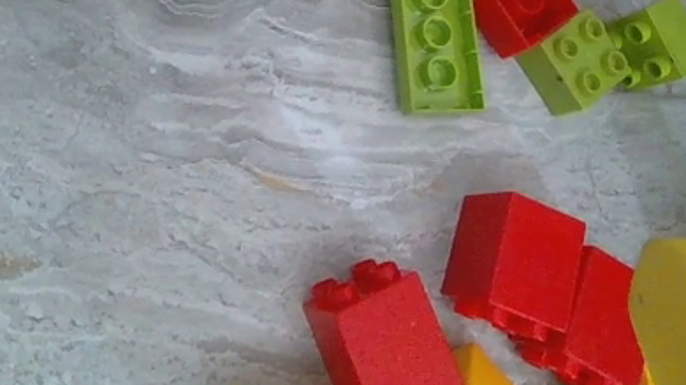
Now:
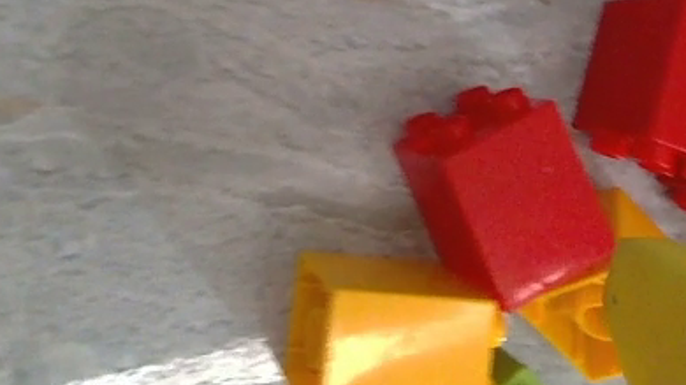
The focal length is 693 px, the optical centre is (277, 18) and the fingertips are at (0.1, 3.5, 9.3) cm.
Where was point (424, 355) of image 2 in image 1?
out of view
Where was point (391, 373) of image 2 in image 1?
out of view
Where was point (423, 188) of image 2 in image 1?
[323, 340]
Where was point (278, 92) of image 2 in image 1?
[218, 260]
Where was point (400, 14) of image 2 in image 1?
[311, 202]
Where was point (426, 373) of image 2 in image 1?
out of view
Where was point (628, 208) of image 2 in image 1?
[481, 360]
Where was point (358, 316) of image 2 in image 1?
out of view
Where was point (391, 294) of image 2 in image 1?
out of view
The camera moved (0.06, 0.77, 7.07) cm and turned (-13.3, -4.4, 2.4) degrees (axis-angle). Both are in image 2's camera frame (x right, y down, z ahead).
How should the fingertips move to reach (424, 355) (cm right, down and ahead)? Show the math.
Match in image 1: out of view, so can't triangulate
Estimated depth ~ 14.7 cm
Right of the camera = (x - centre x) * depth / focal length = (424 - 277) * 14.7 / 693 = 3.1 cm
Down from the camera = (y - centre y) * depth / focal length = (355 - 18) * 14.7 / 693 = 7.1 cm
Offset = (right, down, depth) - fingertips = (3.1, 7.1, 14.7) - (0.1, 3.5, 9.3) = (3.0, 3.6, 5.4) cm
Would closing now pinch that exact spot? no
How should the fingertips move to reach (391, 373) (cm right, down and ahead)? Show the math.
Match in image 1: out of view, so can't triangulate
Estimated depth ~ 14.6 cm
Right of the camera = (x - centre x) * depth / focal length = (391 - 277) * 14.6 / 693 = 2.4 cm
Down from the camera = (y - centre y) * depth / focal length = (373 - 18) * 14.6 / 693 = 7.5 cm
Offset = (right, down, depth) - fingertips = (2.4, 7.5, 14.6) - (0.1, 3.5, 9.3) = (2.3, 4.0, 5.3) cm
Would closing now pinch that exact spot? no
